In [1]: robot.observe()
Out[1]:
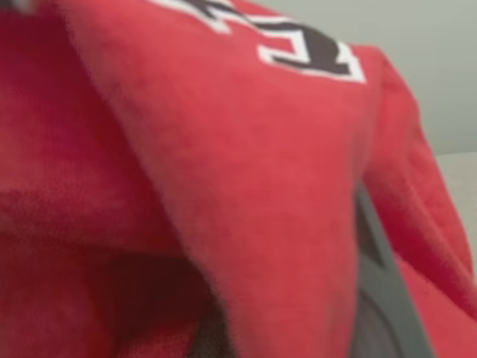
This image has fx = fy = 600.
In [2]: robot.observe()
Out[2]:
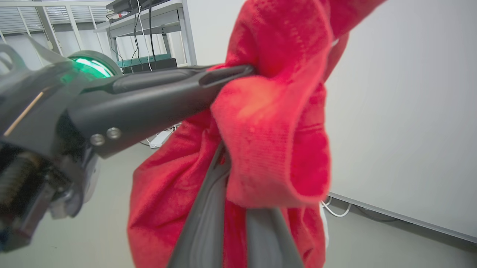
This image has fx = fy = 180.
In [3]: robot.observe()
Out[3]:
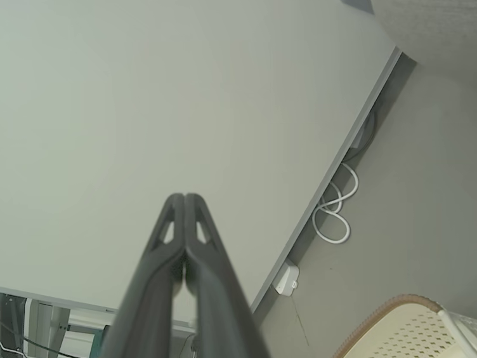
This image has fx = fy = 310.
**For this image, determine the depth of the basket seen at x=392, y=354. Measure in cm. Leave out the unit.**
51.3

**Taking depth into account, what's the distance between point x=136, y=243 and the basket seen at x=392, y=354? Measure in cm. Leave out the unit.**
59.5

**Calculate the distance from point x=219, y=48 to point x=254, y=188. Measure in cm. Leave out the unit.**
33.6

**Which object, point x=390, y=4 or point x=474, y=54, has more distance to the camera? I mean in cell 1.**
point x=474, y=54

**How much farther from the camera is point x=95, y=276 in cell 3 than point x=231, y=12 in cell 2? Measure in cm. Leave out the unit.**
24.9

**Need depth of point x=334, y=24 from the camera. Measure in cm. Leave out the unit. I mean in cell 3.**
65.0

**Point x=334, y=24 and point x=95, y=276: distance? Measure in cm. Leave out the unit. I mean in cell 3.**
85.2

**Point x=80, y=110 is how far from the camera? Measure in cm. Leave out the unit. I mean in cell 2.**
6.8

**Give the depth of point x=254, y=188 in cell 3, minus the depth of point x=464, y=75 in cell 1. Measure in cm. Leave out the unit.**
-22.0

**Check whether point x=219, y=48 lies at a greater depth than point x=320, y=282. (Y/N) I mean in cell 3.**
N

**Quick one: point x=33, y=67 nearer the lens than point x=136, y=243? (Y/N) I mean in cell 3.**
Y

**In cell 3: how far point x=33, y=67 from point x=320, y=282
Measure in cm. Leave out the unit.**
84.1

